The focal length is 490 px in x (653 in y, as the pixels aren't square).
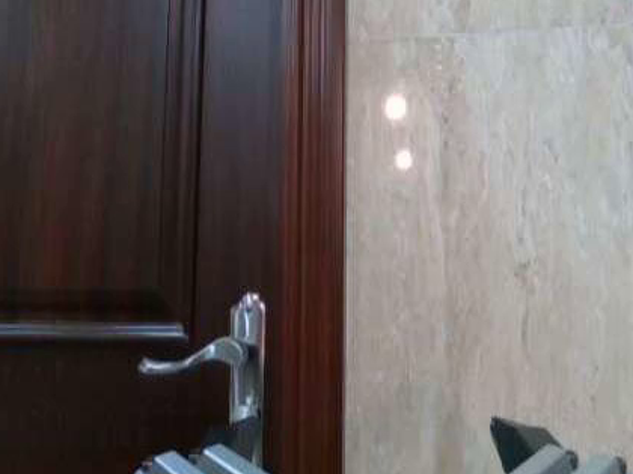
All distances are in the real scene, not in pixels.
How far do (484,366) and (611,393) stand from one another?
0.332 feet

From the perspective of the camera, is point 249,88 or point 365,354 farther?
point 249,88

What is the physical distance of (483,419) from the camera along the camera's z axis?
1.265 feet

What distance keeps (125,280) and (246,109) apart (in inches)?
7.95

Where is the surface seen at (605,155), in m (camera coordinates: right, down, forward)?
(0.243, -0.052, 0.391)

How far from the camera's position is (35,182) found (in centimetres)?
60.5

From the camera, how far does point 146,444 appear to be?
53.9 cm

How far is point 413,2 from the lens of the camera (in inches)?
17.28

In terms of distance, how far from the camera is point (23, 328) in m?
0.583

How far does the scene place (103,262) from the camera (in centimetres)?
57.6

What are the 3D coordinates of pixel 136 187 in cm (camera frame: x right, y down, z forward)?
(-20.7, -4.3, 57.8)

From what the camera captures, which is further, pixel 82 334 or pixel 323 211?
pixel 82 334

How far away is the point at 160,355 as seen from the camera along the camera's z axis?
54.6 cm

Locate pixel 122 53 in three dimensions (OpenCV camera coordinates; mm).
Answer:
(-229, -164, 602)

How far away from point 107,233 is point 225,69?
19.7 cm

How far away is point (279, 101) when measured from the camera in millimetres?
459

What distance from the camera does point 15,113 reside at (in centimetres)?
62.1

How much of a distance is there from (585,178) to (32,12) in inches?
25.52

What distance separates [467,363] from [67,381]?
448 millimetres

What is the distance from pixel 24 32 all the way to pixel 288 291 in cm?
45.9

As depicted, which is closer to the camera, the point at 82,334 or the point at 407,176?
the point at 407,176
